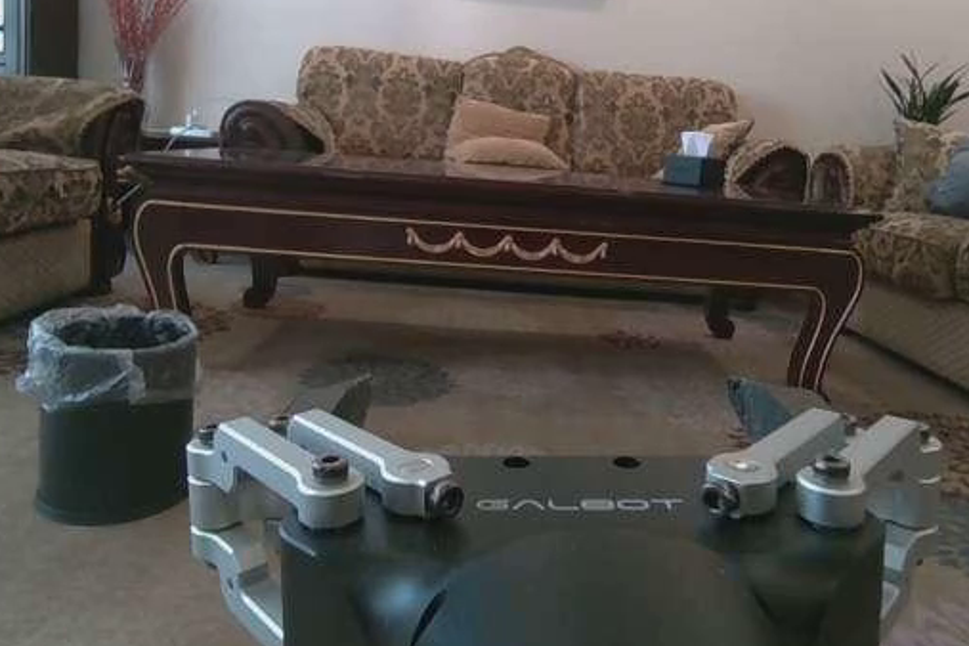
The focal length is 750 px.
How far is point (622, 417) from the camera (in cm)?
171.5
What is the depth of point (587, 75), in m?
3.599
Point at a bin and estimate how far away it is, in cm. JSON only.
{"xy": [111, 375], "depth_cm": 107.7}
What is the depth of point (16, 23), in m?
3.307
